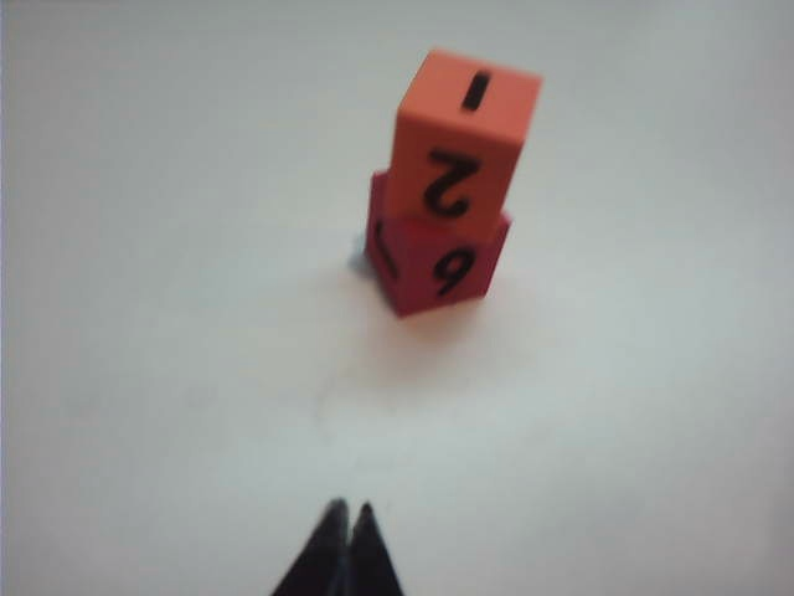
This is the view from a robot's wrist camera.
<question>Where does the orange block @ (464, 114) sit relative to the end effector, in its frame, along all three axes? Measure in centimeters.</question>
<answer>3.0 centimetres right, then 3.6 centimetres up, then 16.0 centimetres forward</answer>
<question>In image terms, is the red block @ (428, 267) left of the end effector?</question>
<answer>nope</answer>
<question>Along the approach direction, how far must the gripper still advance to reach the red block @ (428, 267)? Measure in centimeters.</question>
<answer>16.9 centimetres</answer>
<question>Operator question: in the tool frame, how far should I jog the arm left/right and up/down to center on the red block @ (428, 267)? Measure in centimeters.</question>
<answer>1.7 centimetres right, then 3.3 centimetres down</answer>
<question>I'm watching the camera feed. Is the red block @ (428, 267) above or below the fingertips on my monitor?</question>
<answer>above</answer>
